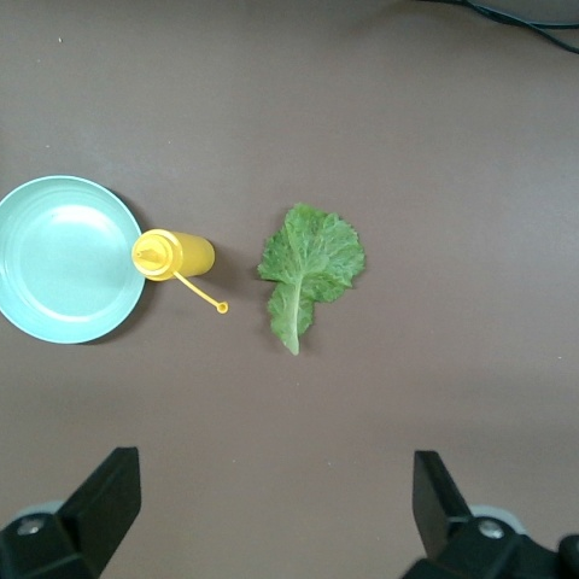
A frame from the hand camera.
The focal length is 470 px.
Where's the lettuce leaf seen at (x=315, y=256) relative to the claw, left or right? right
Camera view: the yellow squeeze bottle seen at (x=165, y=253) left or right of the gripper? Left, that's it.
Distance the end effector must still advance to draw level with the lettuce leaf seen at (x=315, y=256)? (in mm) Approximately 397 millimetres.
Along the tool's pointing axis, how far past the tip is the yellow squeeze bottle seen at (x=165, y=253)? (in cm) 26.6 centimetres along the approach axis.
